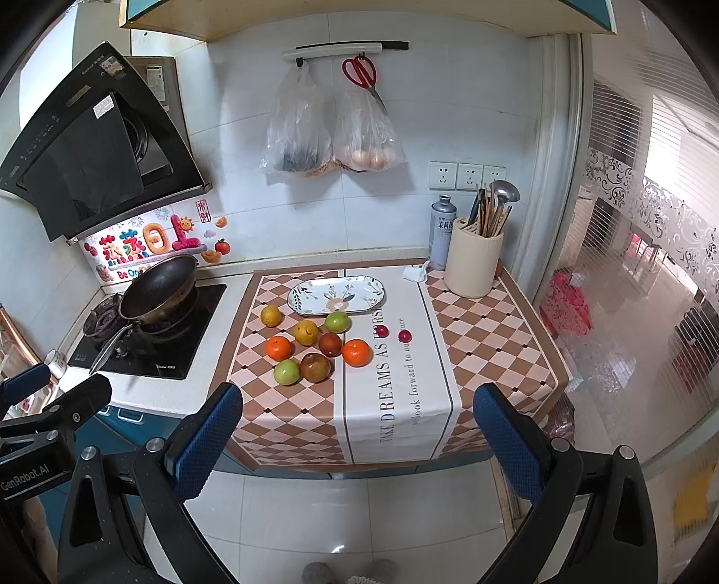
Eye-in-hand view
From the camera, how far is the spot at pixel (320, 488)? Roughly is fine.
The depth of the spot at pixel (320, 488) is 103 cm.

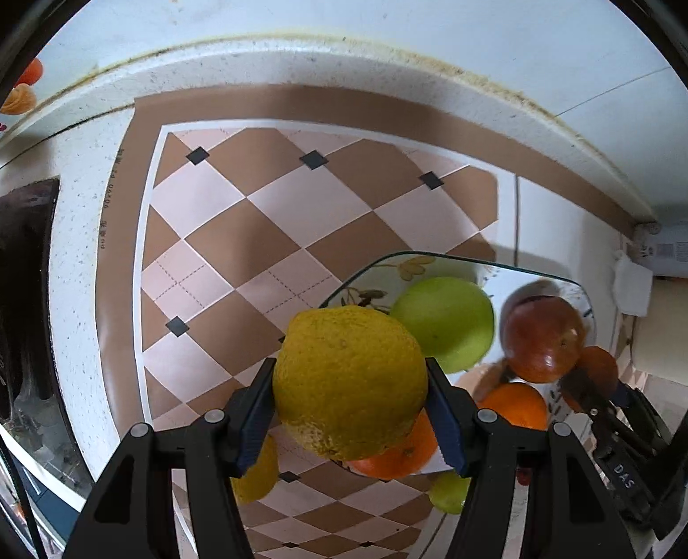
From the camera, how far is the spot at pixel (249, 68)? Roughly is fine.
The depth of the spot at pixel (249, 68) is 14 cm.

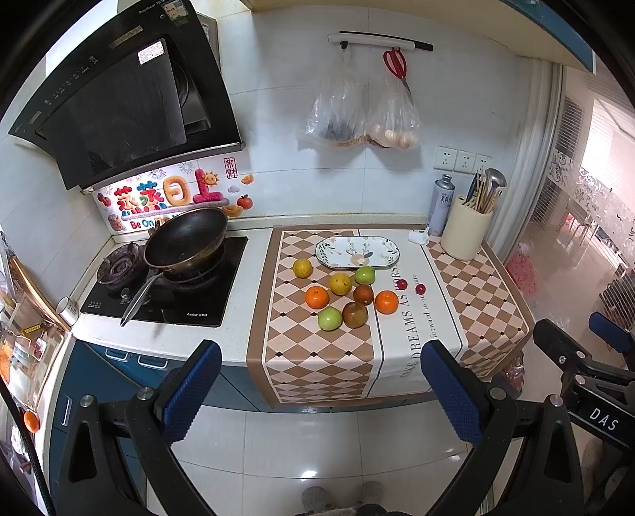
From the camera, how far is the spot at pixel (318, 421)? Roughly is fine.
The depth of the spot at pixel (318, 421) is 107 cm.

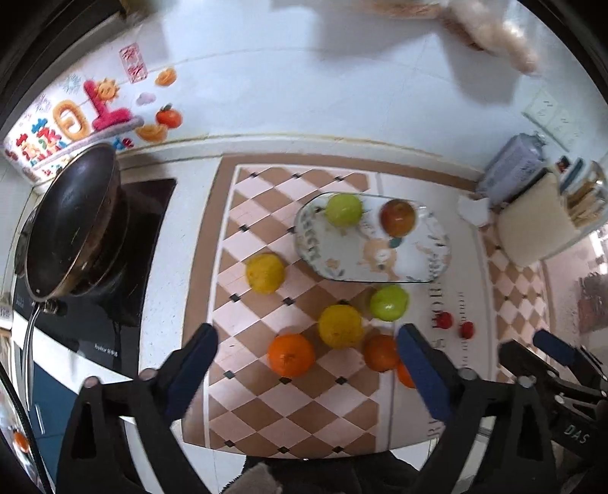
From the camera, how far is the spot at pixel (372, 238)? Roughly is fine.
The depth of the spot at pixel (372, 238) is 39 cm.

